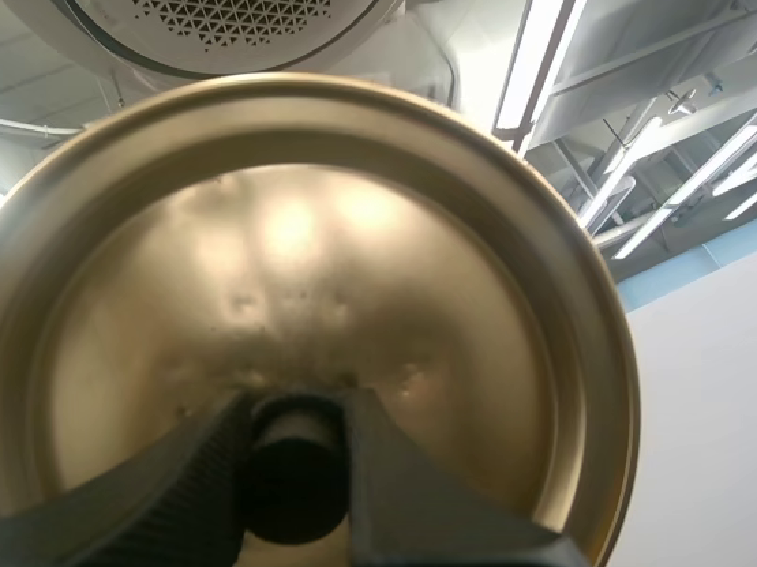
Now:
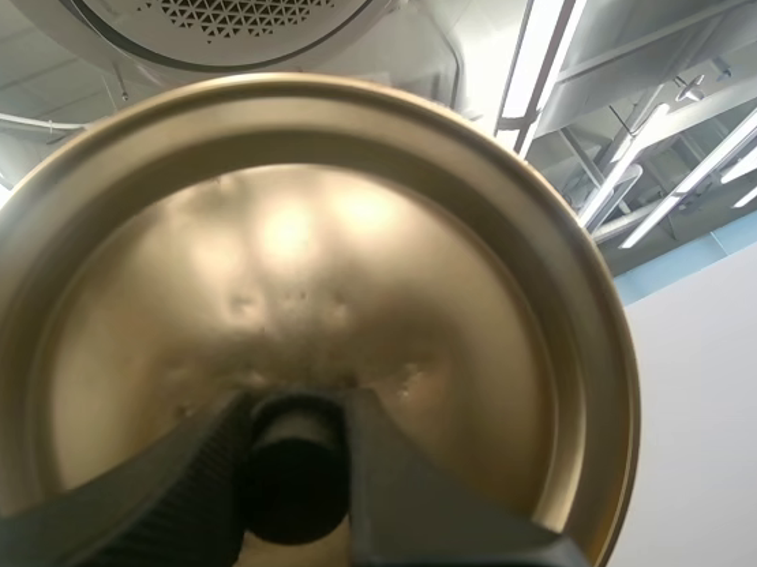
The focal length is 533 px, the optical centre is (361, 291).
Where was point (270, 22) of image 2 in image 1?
[267, 31]
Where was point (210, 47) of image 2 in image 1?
[207, 55]
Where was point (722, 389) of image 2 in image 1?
[714, 401]
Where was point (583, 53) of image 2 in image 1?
[577, 66]
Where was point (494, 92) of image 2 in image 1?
[488, 103]
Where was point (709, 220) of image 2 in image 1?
[701, 232]
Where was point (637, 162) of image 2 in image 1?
[630, 174]
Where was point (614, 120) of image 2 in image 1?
[607, 132]
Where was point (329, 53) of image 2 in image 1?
[326, 63]
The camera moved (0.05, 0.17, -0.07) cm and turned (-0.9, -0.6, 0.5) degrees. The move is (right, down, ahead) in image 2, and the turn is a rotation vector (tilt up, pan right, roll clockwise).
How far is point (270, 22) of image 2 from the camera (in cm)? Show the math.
Match in image 1: (267, 31)
Lens distortion: small
With the camera's turn undone = (267, 31) rotated by (0.9, 0.6, -0.5) degrees = (270, 22)
Disparity in x = 270 - 270 = 0 px, too small to triangulate
Estimated depth ≈ 104.6 cm
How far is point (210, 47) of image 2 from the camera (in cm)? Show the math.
Match in image 1: (207, 55)
Lens distortion: small
With the camera's turn undone = (207, 55) rotated by (0.9, 0.6, -0.5) degrees = (210, 47)
Disparity in x = 210 - 210 = 0 px, too small to triangulate
Estimated depth ≈ 101.8 cm
